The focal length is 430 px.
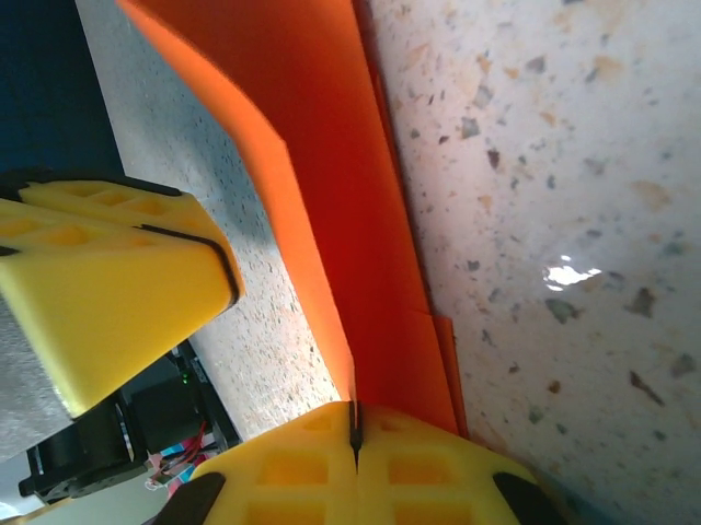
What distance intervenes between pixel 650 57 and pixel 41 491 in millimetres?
437

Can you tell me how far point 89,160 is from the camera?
1.869 ft

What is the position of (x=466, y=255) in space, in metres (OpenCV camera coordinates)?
(0.017, -0.002, 0.065)

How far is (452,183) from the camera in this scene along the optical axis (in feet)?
0.208

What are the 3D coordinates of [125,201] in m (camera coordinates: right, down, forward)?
(-0.059, -0.017, 0.112)

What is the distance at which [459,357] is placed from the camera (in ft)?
0.243

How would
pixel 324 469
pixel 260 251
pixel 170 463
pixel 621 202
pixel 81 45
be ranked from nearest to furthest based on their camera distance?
pixel 621 202 < pixel 324 469 < pixel 260 251 < pixel 170 463 < pixel 81 45

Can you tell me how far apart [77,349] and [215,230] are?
0.037 m

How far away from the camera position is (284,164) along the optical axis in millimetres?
78

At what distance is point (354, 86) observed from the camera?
0.067 meters

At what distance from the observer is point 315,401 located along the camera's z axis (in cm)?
14.8

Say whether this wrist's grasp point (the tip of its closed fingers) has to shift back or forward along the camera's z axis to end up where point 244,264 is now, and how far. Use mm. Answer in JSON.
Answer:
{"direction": "forward", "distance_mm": 84}

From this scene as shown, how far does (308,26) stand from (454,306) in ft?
0.168

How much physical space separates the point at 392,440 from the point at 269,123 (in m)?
0.057

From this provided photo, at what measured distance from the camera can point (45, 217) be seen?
94 millimetres

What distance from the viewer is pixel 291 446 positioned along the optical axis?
71 mm

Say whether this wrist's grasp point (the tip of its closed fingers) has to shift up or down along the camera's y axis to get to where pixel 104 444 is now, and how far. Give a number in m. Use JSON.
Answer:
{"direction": "down", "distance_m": 0.116}

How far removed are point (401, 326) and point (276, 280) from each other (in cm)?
8.0

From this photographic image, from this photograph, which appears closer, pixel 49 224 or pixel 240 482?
pixel 240 482

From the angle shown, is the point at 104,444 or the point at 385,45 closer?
the point at 385,45

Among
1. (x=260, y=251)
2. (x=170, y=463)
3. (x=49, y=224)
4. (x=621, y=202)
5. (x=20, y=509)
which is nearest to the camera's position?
(x=621, y=202)

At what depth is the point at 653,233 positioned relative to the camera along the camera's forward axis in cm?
4.2

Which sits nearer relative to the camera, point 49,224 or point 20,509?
point 49,224

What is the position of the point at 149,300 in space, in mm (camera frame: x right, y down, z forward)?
(-41, 7, 86)

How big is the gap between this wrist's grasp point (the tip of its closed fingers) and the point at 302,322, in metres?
0.050

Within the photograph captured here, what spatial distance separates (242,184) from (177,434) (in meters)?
0.334

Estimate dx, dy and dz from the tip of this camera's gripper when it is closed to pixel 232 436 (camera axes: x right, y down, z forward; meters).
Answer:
(-0.103, 0.110, 0.270)
